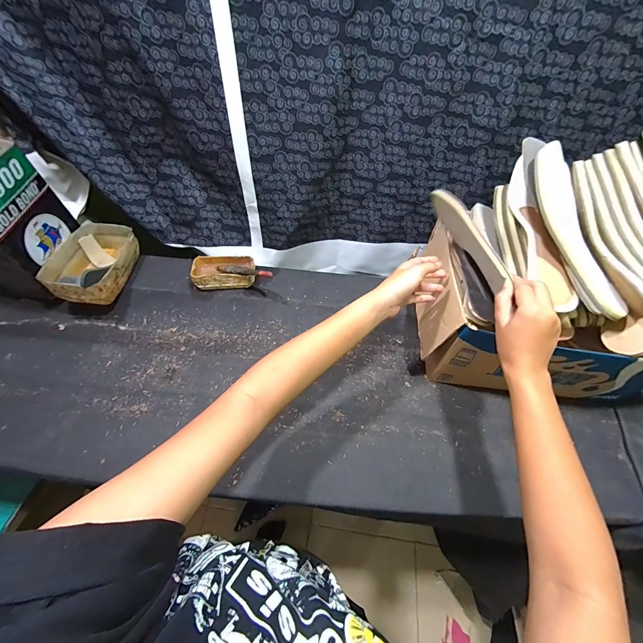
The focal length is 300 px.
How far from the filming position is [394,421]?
0.52 metres

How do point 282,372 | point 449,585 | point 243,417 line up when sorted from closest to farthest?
point 243,417 < point 282,372 < point 449,585

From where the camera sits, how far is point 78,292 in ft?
1.87

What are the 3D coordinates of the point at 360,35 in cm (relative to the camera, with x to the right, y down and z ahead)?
(6.5, -48.3, 51.1)

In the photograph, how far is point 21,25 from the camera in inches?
20.93

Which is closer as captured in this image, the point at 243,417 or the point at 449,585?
the point at 243,417

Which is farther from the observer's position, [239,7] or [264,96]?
[264,96]

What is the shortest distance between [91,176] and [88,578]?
0.75m

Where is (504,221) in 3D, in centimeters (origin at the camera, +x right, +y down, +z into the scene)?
(28.7, -15.7, 47.5)

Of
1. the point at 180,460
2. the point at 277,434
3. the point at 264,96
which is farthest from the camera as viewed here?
the point at 264,96

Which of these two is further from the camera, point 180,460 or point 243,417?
point 243,417

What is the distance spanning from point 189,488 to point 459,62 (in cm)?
73.7

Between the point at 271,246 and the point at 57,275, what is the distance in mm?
452

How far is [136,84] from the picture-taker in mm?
562

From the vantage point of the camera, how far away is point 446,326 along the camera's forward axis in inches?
18.37

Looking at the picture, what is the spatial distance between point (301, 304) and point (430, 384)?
305mm

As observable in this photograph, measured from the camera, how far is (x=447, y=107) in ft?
1.90

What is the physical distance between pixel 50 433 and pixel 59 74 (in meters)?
0.66

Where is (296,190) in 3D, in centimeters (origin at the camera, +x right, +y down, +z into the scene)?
(-5.7, -29.6, 68.6)

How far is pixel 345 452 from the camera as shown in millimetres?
483

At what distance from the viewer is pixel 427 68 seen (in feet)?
1.76

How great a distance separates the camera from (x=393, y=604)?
3.275 feet

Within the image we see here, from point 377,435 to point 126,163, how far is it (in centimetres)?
78.1
